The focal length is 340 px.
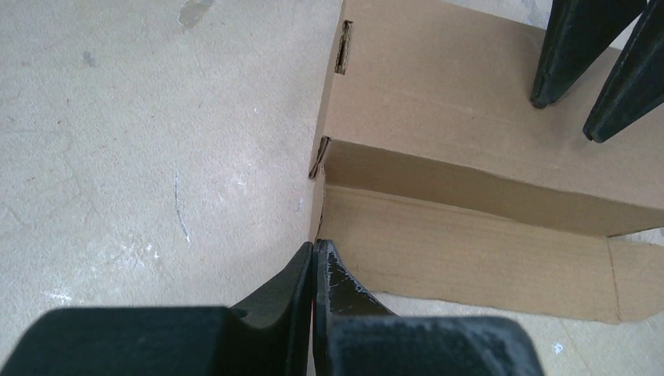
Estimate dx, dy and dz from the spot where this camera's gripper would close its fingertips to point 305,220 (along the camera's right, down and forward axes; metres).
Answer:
(-0.008, -0.009, 0.022)

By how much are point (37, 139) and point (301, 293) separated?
16.0 cm

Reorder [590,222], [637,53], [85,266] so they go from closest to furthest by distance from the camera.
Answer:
[637,53] → [85,266] → [590,222]

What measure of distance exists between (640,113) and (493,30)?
73 mm

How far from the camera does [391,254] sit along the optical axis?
16.9 cm

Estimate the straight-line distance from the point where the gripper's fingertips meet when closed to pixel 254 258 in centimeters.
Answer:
3.4

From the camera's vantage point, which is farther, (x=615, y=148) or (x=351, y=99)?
(x=615, y=148)

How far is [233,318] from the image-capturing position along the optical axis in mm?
35

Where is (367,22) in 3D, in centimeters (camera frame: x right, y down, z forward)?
(1.4, -7.6, 15.1)

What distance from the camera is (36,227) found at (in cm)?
14.8

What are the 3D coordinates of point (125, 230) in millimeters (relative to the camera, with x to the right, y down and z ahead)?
(-98, 18, 154)

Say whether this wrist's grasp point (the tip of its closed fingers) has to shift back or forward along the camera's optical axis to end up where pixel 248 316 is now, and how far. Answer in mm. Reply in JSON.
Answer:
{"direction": "back", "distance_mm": 79}

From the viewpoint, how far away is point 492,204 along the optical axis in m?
0.170

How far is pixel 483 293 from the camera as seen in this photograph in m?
0.172

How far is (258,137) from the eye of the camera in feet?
0.591

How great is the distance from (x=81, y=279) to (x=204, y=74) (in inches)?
4.64

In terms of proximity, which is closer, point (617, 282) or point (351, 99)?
point (351, 99)

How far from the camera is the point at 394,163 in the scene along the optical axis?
0.144 metres

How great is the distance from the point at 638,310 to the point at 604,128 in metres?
0.122

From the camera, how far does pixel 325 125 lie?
13.1 cm

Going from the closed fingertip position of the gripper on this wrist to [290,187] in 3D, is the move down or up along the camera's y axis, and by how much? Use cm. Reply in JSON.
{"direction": "up", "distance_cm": 2.6}

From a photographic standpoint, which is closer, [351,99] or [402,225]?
[351,99]

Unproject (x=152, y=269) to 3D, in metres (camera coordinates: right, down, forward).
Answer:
(-0.083, 0.036, 0.151)

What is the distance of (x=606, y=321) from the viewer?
0.592 ft

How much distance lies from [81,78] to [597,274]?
0.298 m

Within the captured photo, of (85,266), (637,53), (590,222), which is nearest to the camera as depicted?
(637,53)

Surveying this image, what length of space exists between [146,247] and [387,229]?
0.378 feet
